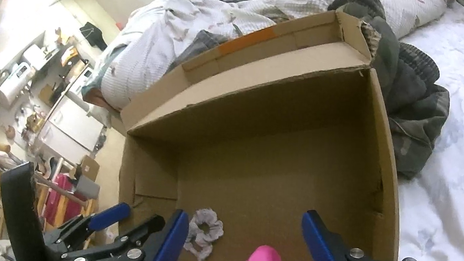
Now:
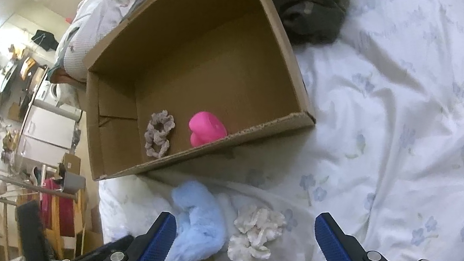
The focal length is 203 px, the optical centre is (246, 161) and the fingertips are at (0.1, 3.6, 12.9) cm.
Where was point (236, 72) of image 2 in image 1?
[308, 203]
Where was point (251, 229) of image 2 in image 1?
out of view
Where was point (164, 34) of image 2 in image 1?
[230, 125]
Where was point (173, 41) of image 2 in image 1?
[238, 132]
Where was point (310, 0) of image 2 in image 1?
[410, 137]
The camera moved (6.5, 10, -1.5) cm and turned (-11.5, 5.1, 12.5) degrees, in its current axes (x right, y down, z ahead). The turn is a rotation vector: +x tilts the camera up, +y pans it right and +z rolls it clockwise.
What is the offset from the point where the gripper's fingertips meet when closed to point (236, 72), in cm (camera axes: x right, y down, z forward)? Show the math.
In image 1: (308, 203)
Lens distortion: too large to triangulate
Depth ≈ 23.4 cm
Right of the camera ≈ -1.3 cm
Down from the camera ≈ -11.0 cm
Offset = (right, down, depth) - fingertips = (-1.3, -11.0, 23.4) - (0.1, 3.6, 12.9) = (-1.4, -14.6, 10.5) cm
Between the fingers? no
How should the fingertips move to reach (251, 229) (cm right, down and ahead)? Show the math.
In image 1: out of view, so can't triangulate
Depth ≈ 17.4 cm
Right of the camera ≈ 0.4 cm
Down from the camera ≈ 6.1 cm
Offset = (right, down, depth) - fingertips = (0.4, 6.1, 17.4) - (0.1, 3.6, 12.9) = (0.3, 2.5, 4.5) cm
Between the fingers? no
